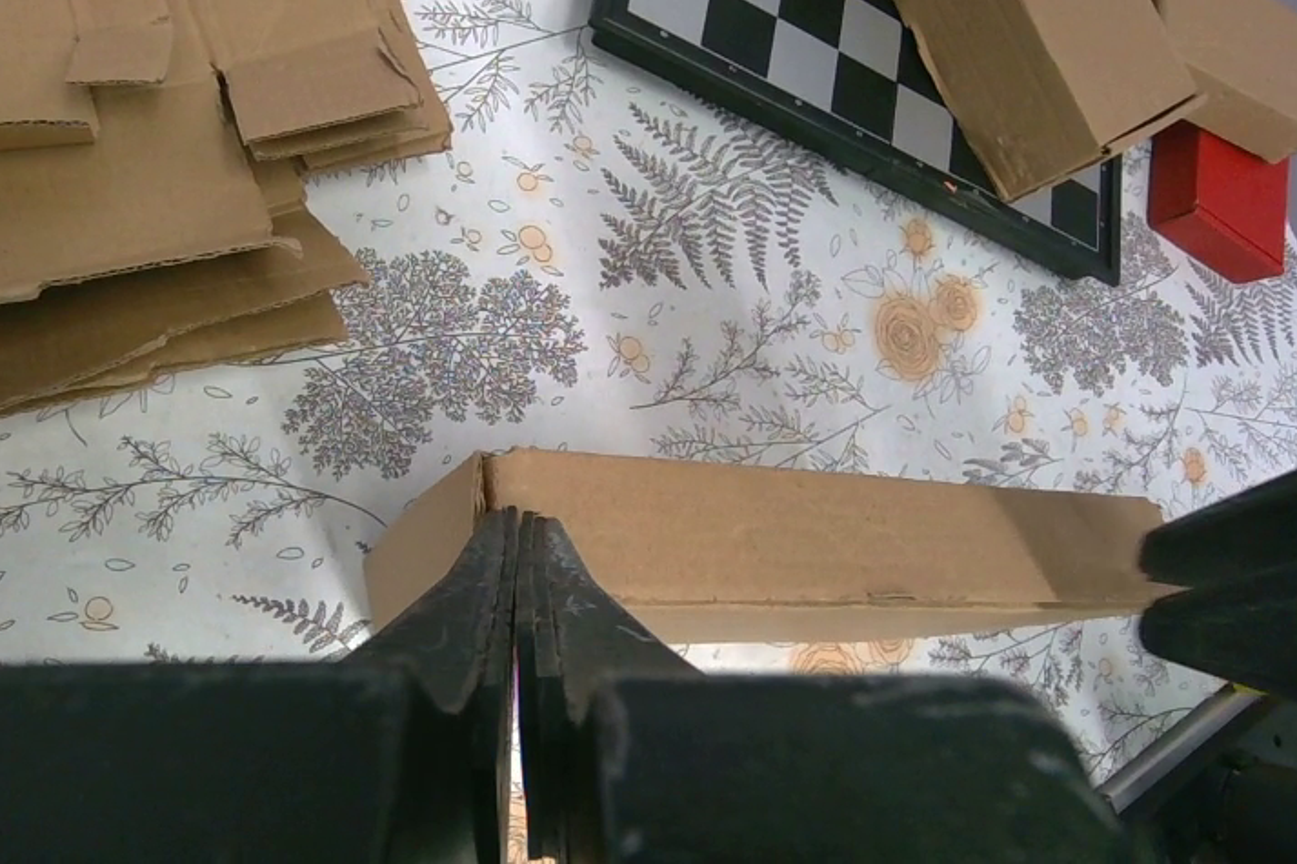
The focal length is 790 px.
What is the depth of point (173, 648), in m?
0.24
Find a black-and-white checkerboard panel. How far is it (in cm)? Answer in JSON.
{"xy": [855, 84], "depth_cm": 36.9}
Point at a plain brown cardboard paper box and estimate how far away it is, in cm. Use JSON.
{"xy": [783, 546], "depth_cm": 16.9}
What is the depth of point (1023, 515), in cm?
19.9
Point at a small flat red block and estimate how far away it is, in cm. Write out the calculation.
Pixel: (1221, 199)
Endpoints: (1213, 270), (1222, 139)
Size in the image = √((1222 - 1213)² + (270 - 139)²) = 131 px
Real size ≈ 7.7 cm
Depth = focal length × real size / size in the image = 790 × 7.7 / 131 = 46.4 cm
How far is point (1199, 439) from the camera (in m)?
0.45
